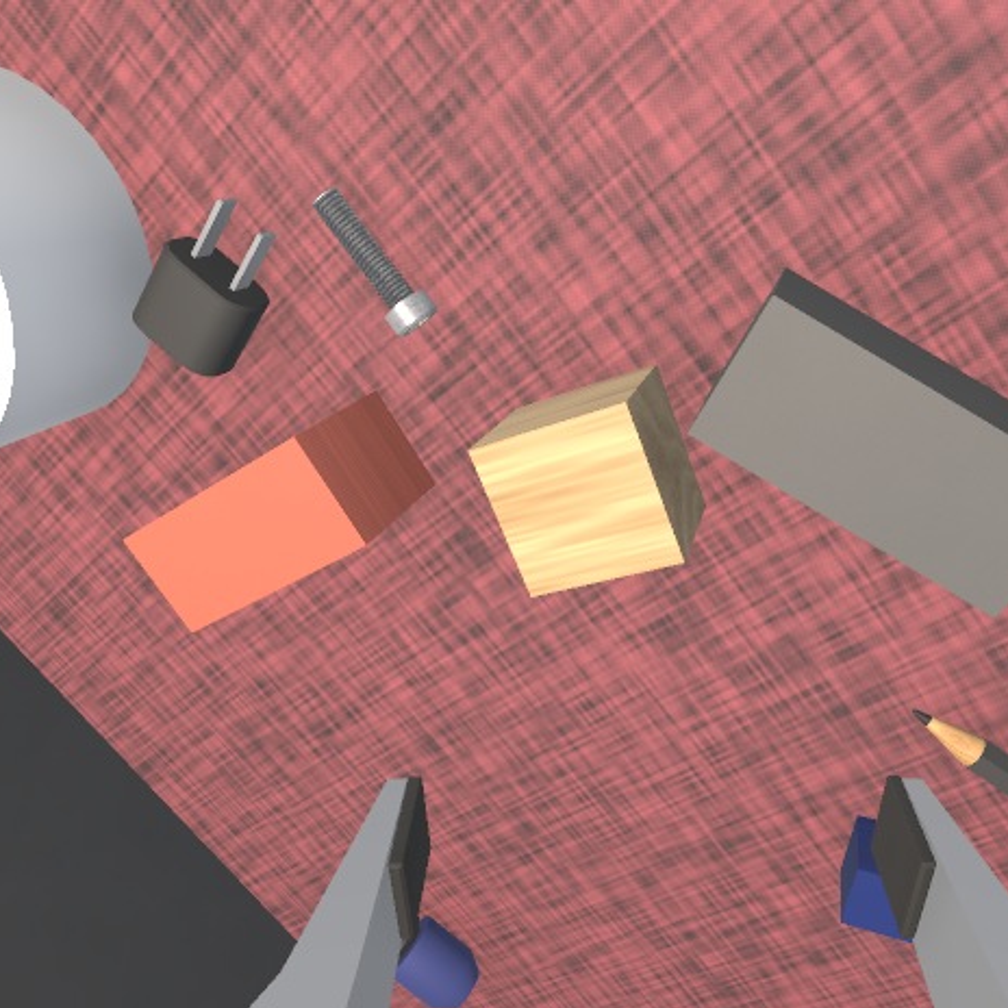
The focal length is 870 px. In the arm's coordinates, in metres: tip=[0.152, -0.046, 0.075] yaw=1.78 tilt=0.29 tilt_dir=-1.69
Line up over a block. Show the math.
Block: at (591, 483)
Where the gripper would land: (740, 509)
Error right in the picture: about -0.031 m
Error up in the picture: about 0.017 m
Picture right, in the arm's axes = (cos(yaw), sin(yaw)) = (cos(1.78), sin(1.78)) = (-0.208, 0.978)
Picture up, in the arm's axes = (-sin(yaw), cos(yaw)) = (-0.978, -0.208)
Move = error right * picture right + error up * picture up = -0.031 * (-0.208, 0.978) + 0.017 * (-0.978, -0.208) = (-0.010, -0.034) m
New position = tip + move = (0.152, -0.046) + (-0.010, -0.034) = (0.142, -0.080) m
Distance to move = sqrt((-0.010)^2 + (-0.034)^2) = 0.035 m
Lined up to begin with (within 0.02 m)? 0.035 >= 0.02, so no
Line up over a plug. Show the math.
Plug: at (205, 298)
Where the gripper would land: (740, 509)
Error right in the picture: about -0.137 m
Error up in the picture: about 0.051 m
Picture right, in the arm's axes = (cos(yaw), sin(yaw)) = (cos(1.78), sin(1.78)) = (-0.208, 0.978)
Picture up, in the arm's axes = (-sin(yaw), cos(yaw)) = (-0.978, -0.208)
Move = error right * picture right + error up * picture up = -0.137 * (-0.208, 0.978) + 0.051 * (-0.978, -0.208) = (-0.021, -0.145) m
New position = tip + move = (0.152, -0.046) + (-0.021, -0.145) = (0.131, -0.191) m
Distance to move = sqrt((-0.021)^2 + (-0.145)^2) = 0.147 m
Lined up to begin with (within 0.02 m)? 0.147 >= 0.02, so no
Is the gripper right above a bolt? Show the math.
Bolt: at (374, 266)
Where the gripper would land: (740, 509)
Error right in the picture: about -0.094 m
Error up in the picture: about 0.059 m
Picture right, in the arm's axes = (cos(yaw), sin(yaw)) = (cos(1.78), sin(1.78)) = (-0.208, 0.978)
Picture up, in the arm's axes = (-sin(yaw), cos(yaw)) = (-0.978, -0.208)
Move = error right * picture right + error up * picture up = -0.094 * (-0.208, 0.978) + 0.059 * (-0.978, -0.208) = (-0.038, -0.104) m
New position = tip + move = (0.152, -0.046) + (-0.038, -0.104) = (0.114, -0.150) m
Distance to move = sqrt((-0.038)^2 + (-0.104)^2) = 0.111 m
Lined up (within 0.02 m)? 0.111 >= 0.02, so no
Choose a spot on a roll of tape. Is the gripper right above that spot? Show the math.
Roll of tape: at (16, 261)
Where the gripper would land: (740, 509)
Error right in the picture: about -0.169 m
Error up in the picture: about 0.061 m
Picture right, in the arm's axes = (cos(yaw), sin(yaw)) = (cos(1.78), sin(1.78)) = (-0.208, 0.978)
Picture up, in the arm's axes = (-sin(yaw), cos(yaw)) = (-0.978, -0.208)
Move = error right * picture right + error up * picture up = -0.169 * (-0.208, 0.978) + 0.061 * (-0.978, -0.208) = (-0.025, -0.178) m
New position = tip + move = (0.152, -0.046) + (-0.025, -0.178) = (0.127, -0.224) m
Distance to move = sqrt((-0.025)^2 + (-0.178)^2) = 0.180 m
Lined up (within 0.02 m)? 0.180 >= 0.02, so no
